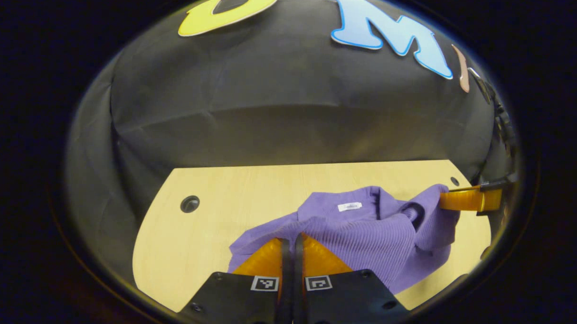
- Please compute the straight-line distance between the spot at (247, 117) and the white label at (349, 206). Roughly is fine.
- 33 cm
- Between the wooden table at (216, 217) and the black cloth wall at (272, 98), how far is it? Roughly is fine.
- 33 cm
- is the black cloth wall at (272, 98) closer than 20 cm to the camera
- No
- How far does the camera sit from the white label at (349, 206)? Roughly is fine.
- 30 cm
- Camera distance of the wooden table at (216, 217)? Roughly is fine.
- 30 cm
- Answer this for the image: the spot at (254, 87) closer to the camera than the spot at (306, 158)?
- Yes
